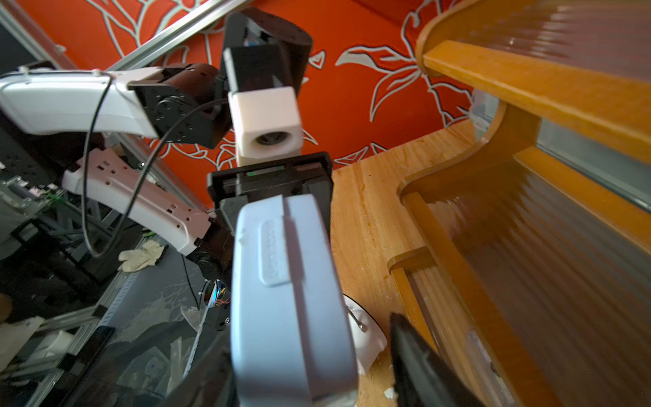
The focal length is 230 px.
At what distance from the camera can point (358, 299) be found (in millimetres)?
377

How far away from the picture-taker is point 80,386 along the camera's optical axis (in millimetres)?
485

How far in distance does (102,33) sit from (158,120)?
0.477 m

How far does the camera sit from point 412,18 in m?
0.493

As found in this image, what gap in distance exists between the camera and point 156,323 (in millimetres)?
524

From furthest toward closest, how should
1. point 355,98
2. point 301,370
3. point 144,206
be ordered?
point 355,98, point 144,206, point 301,370

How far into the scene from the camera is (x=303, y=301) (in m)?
0.082

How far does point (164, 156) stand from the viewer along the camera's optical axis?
681 mm

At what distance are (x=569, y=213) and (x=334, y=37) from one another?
507 mm

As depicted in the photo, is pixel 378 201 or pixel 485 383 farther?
pixel 378 201

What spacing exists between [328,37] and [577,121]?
21.00 inches

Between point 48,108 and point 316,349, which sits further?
point 48,108

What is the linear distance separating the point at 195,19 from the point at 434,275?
2.124 ft

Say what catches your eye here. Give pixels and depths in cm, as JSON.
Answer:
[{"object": "clock", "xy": [292, 300], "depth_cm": 8.2}]

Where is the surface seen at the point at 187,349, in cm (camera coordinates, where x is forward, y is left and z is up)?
(44.2, 25.4, -27.3)

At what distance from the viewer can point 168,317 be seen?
1.713 ft

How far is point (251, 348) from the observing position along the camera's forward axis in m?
0.074

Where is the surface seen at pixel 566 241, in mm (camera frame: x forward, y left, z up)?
(182, -199, -32)
